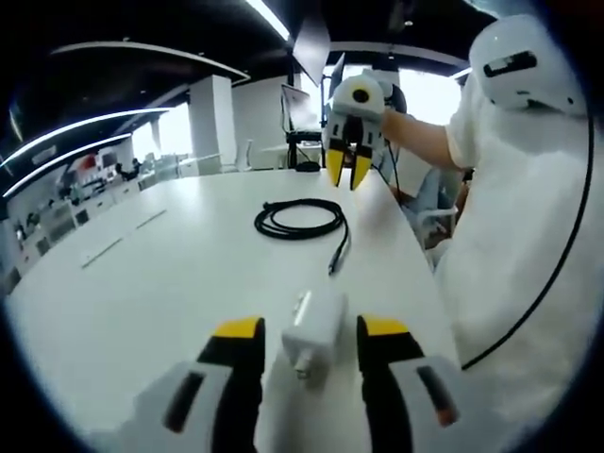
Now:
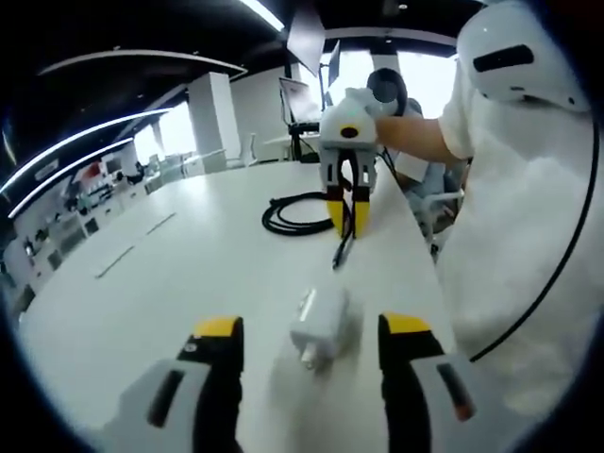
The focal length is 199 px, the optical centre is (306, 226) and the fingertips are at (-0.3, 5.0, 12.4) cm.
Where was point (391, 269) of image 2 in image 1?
[387, 275]
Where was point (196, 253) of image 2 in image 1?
[185, 251]
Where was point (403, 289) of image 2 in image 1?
[400, 295]
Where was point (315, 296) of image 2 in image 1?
[310, 299]
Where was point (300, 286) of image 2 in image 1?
[294, 289]
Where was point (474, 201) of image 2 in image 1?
[475, 205]
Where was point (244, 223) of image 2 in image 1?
[237, 225]
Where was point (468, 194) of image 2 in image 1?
[470, 200]
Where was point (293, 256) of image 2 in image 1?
[287, 259]
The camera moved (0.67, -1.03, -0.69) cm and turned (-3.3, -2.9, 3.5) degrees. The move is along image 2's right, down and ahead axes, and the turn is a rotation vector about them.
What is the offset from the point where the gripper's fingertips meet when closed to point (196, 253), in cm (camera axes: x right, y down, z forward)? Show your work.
Match in image 1: (185, 251)
Lens distortion: too large to triangulate
Depth ≈ 28.0 cm
Right of the camera ≈ -17.4 cm
Down from the camera ≈ 4.3 cm
From the fingertips = (right, down, depth) - fingertips = (-17.4, 4.3, 28.0) - (-0.3, 5.0, 12.4) = (-17.1, -0.7, 15.6) cm
Between the fingers? no
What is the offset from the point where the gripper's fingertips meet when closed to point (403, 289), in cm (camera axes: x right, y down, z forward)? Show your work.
Match in image 1: (400, 295)
Lens distortion: large, but it has little effect on this depth
With the camera's turn undone = (400, 295) rotated by (3.3, 2.9, -3.5) degrees = (415, 278)
Disparity in x = 415 - 403 = 12 px
Pixels from centre = 415 - 306 = 109 px
Depth = (focal length × move right - pixels from centre × move ahead) / disparity = (199 × 0.67 - 109 × (-0.69)) / 12 = (133.33 - (-75.21)) / 12 = 208.54 / 12 = 17.4 cm
Right of the camera ≈ 9.7 cm
Down from the camera ≈ 6.2 cm
From the fingertips = (right, down, depth) - fingertips = (9.7, 6.2, 17.4) - (-0.3, 5.0, 12.4) = (10.0, 1.2, 5.0) cm
Between the fingers? no
